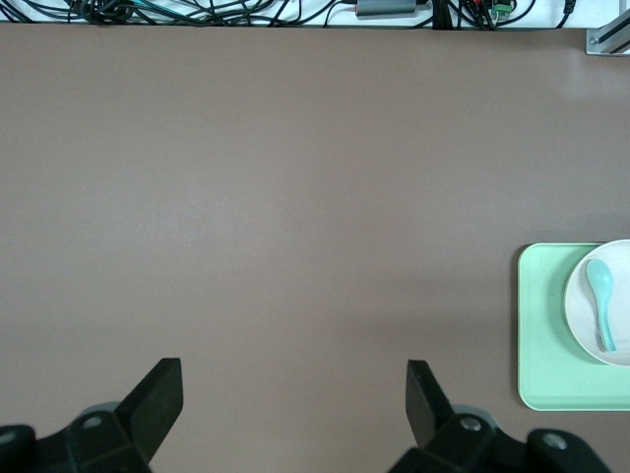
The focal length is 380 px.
(1) Answer this for the image: pixel (550, 455) closer to the camera than pixel (94, 376)?
Solution: yes
(2) Tell me how far it is between pixel (485, 79) and pixel (549, 235). Report lengths in metres. Digits only.
Solution: 0.276
(3) Measure pixel (493, 352) to pixel (311, 101), straight line. Report lengths in metres. Digits only.
Solution: 0.502
(4) I need to know if pixel (485, 79) is closer than 0.26m to the camera.
Solution: no
(5) distance from camera to pixel (311, 101)? Report lengths in metres. Digits only.
Solution: 0.619
